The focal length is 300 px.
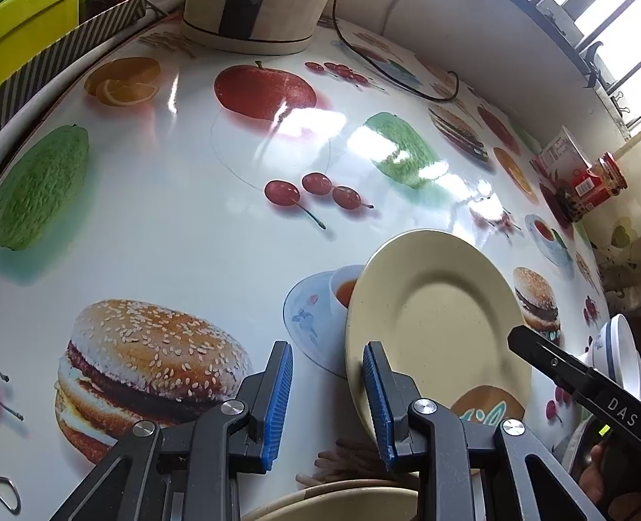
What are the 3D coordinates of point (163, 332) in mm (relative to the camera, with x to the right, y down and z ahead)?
(-70, 31, 116)

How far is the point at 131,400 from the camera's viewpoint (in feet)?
0.324

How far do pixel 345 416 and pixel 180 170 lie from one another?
0.158 metres

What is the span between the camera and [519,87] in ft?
1.343

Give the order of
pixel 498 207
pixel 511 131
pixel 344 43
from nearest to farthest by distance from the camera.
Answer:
pixel 498 207 < pixel 344 43 < pixel 511 131

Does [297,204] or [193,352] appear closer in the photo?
[193,352]

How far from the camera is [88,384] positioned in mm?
93

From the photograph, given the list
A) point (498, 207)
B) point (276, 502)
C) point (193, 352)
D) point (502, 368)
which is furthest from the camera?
point (498, 207)

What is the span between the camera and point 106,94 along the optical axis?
0.152 metres

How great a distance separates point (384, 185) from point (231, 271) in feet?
0.409

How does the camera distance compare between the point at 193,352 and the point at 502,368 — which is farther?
the point at 502,368

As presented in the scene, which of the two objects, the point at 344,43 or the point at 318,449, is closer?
the point at 318,449

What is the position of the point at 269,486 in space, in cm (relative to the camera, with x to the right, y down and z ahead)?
(-2.3, 10.0, 10.3)

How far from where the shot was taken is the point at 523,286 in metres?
0.227

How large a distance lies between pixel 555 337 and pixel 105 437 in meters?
0.356

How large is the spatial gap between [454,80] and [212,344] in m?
0.535

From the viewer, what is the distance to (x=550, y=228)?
0.311 m

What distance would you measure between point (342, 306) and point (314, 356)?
3.2 centimetres

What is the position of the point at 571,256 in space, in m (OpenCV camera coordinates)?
(0.361, -0.011, 0.316)

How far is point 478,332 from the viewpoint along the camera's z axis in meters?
0.167

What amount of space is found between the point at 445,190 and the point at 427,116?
113 millimetres

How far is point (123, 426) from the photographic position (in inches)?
3.63

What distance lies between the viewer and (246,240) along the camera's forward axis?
0.149 metres
